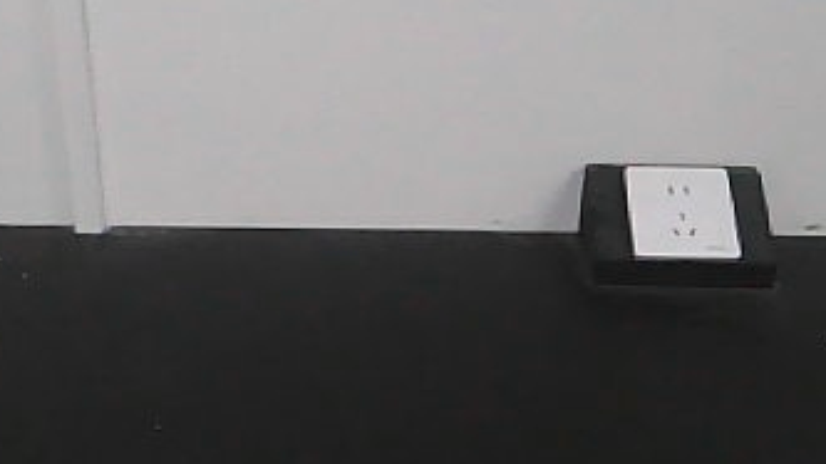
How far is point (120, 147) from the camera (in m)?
1.063
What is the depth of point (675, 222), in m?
1.000
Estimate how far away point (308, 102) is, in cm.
104.2
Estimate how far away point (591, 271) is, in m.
1.008
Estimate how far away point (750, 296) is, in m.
0.989
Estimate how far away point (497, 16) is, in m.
0.999
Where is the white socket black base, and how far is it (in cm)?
(698, 227), 99.6 cm
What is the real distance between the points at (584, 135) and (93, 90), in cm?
41.8
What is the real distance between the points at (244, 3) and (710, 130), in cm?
40.7
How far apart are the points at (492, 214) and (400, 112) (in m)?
0.125
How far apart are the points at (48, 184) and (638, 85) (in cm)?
51.8
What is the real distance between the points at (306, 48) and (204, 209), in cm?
17.8
